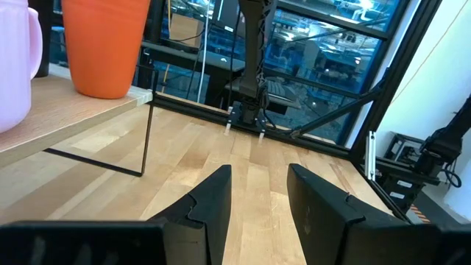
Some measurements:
displacement to the red-orange cup @ (107,44), fingertip origin, gripper axes
(Unit: inches) Answer: 5.7 in left, 2.4 in up and 6.4 in forward, gripper frame.
What's the hand-relative offset to the lilac mug @ (13,66)? (Unit: inches) Answer: About 5.7 in left, 1.8 in up and 2.0 in forward.
